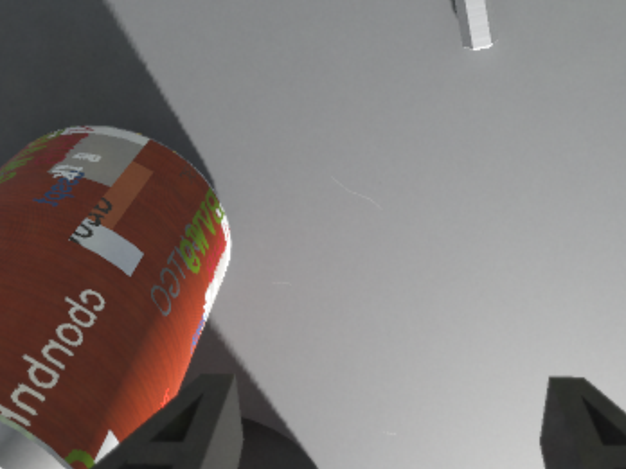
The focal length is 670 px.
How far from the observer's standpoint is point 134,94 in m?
0.200

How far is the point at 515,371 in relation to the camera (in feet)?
0.792

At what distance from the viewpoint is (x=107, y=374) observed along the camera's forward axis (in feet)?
0.463

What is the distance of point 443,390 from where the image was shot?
9.85 inches

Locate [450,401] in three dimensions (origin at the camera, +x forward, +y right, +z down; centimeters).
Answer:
(25.3, 5.2, 6.2)

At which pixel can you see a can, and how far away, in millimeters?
(0, 360), 127 millimeters

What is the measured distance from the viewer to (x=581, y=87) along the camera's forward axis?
182mm

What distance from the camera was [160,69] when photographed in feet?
0.639

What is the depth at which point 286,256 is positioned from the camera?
225mm

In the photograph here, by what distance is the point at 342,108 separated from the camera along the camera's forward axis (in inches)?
7.65
